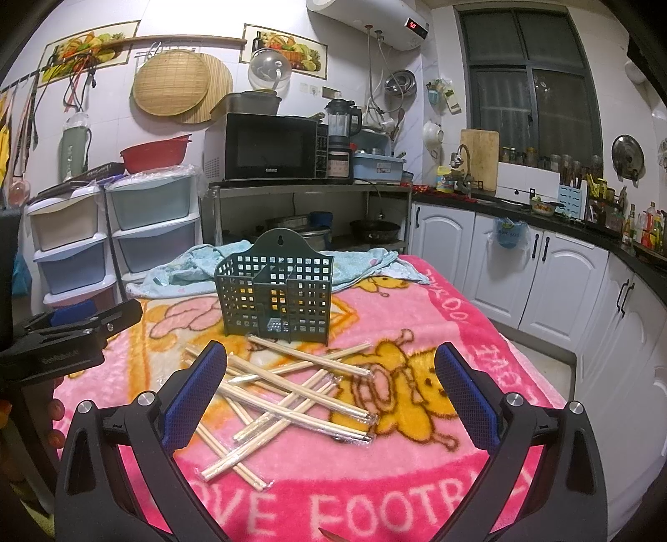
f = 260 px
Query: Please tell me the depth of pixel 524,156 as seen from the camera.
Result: 1.313 metres
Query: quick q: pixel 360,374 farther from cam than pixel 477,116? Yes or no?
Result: No
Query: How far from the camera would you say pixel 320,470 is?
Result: 0.189 metres
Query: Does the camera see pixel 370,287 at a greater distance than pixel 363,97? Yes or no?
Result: No
